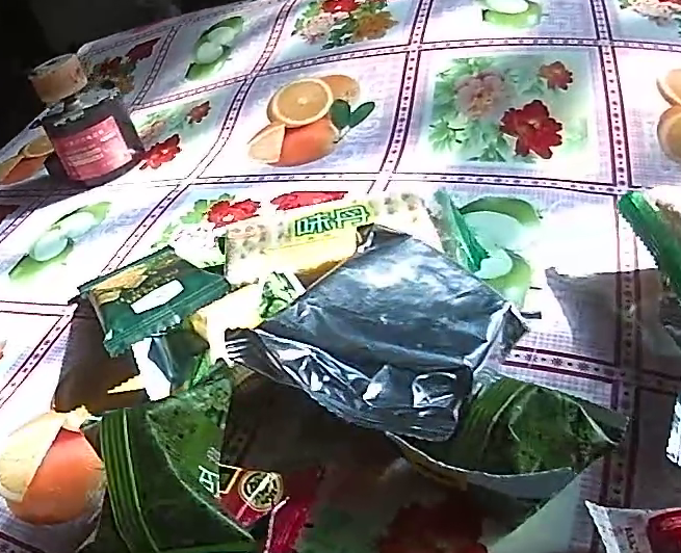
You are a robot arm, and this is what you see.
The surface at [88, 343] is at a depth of 27 centimeters.
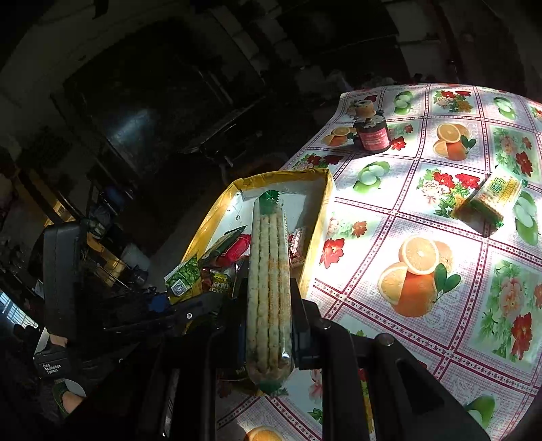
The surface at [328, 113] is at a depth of 189 centimeters.
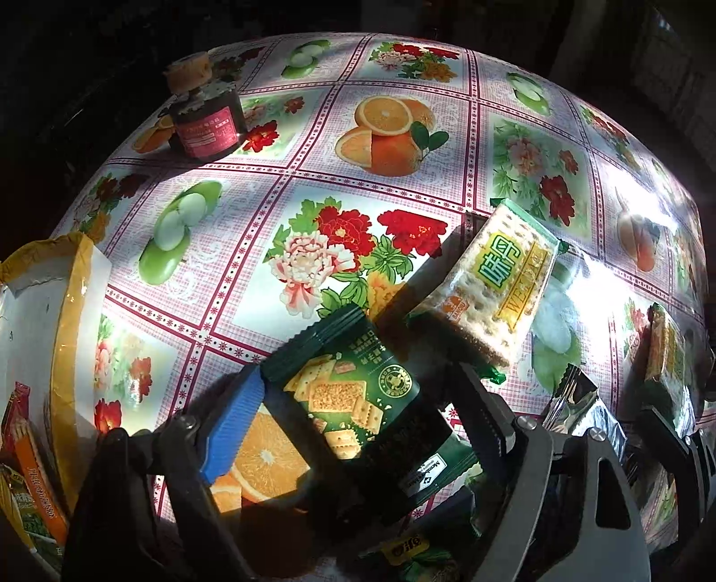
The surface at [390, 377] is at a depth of 11 centimeters.
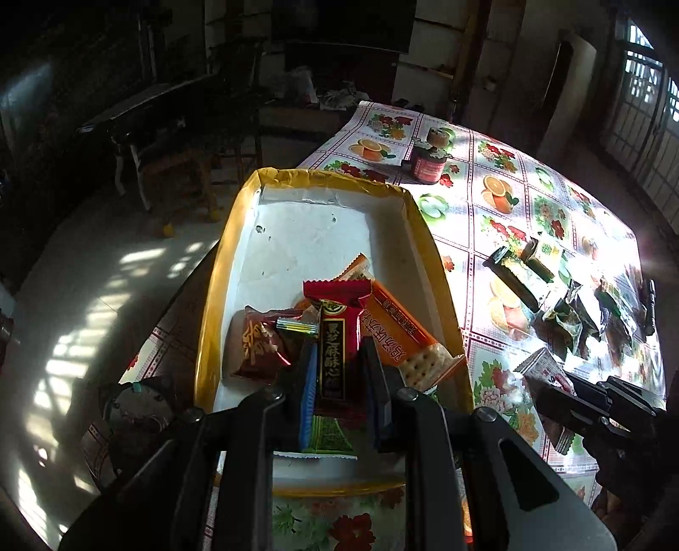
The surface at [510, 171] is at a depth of 41 centimeters.
